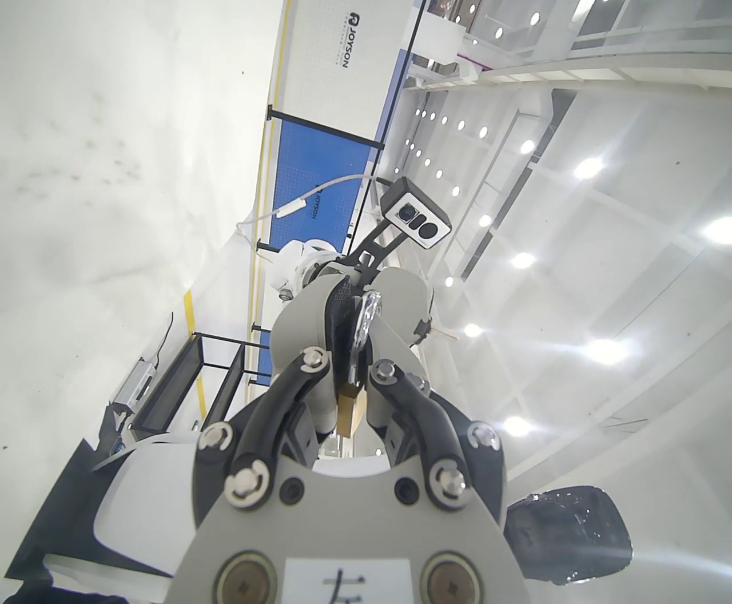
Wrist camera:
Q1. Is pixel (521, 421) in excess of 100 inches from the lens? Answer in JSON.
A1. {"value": true}

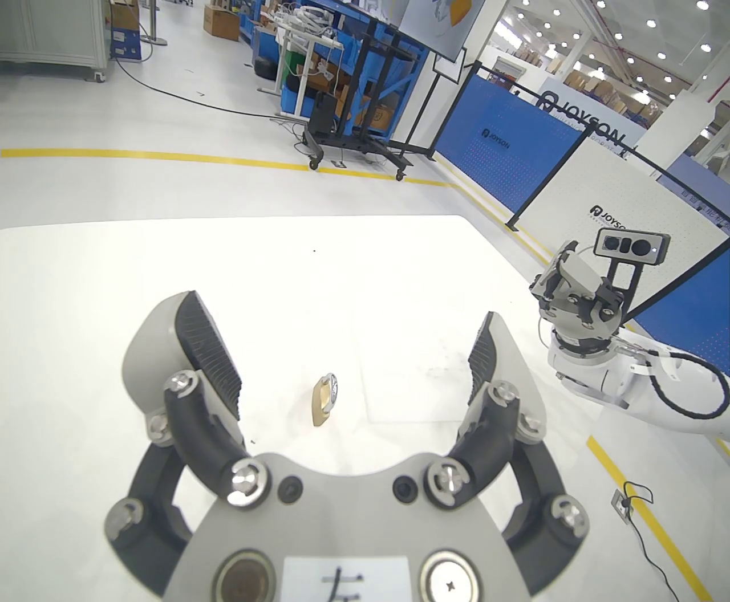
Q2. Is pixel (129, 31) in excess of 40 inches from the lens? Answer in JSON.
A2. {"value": true}

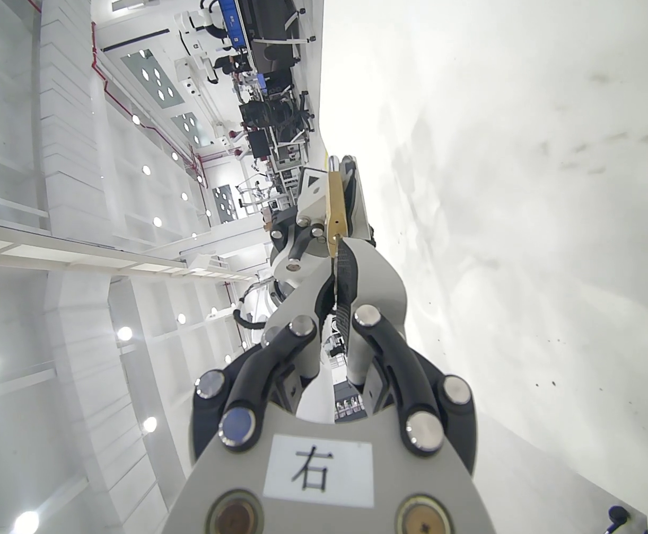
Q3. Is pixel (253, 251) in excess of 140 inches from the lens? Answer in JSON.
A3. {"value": true}

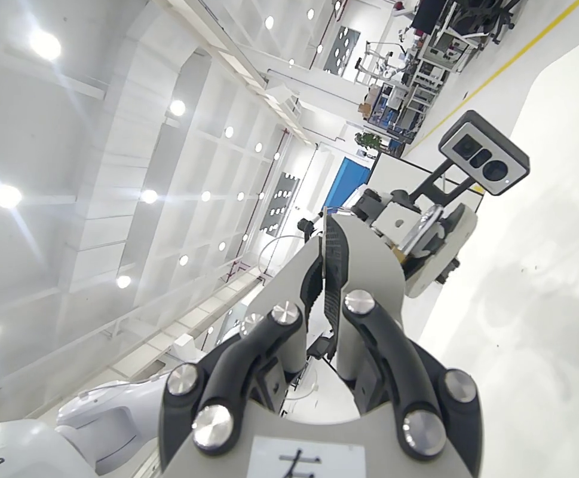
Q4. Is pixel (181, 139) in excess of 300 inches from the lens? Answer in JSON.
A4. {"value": false}

